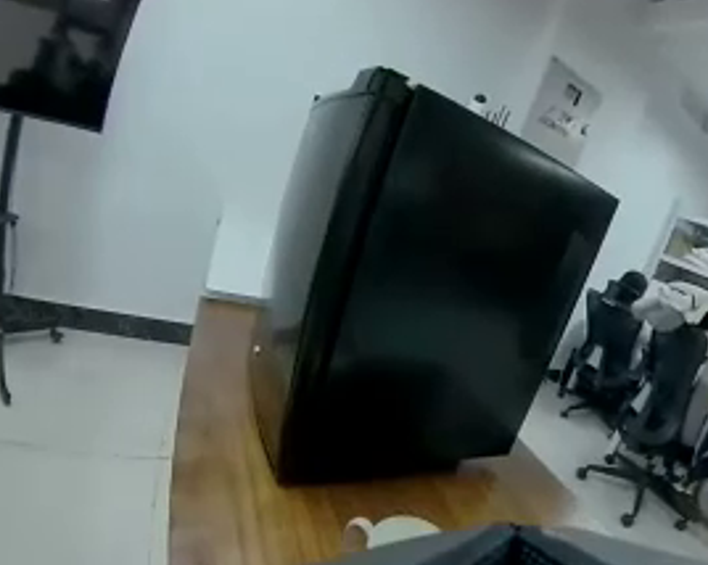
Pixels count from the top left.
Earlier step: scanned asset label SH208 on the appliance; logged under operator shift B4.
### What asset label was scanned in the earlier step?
It was SH208.

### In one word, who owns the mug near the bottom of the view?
Unknown

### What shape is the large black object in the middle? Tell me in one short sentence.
It is shaped like a rectangular box.

### Relative to the camera, is the surface at (x=265, y=497) nearer than the cup located at (x=397, y=526)? Answer yes or no.
no

### Does the surface at (x=223, y=286) fall at a range of less than 5ft from the camera? Answer yes or no.
yes

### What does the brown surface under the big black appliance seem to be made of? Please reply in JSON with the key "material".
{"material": "wood"}

